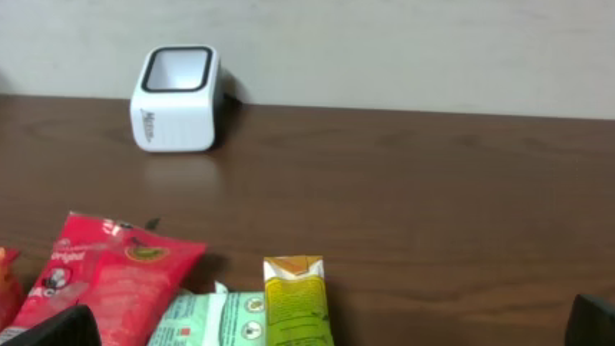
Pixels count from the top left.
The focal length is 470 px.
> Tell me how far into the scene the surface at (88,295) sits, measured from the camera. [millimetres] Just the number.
287
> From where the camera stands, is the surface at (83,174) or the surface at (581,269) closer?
surface at (581,269)
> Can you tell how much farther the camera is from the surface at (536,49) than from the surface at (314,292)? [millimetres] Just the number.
292
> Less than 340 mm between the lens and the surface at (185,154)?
no
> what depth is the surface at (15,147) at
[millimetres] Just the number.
544
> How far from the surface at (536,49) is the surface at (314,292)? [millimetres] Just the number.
452
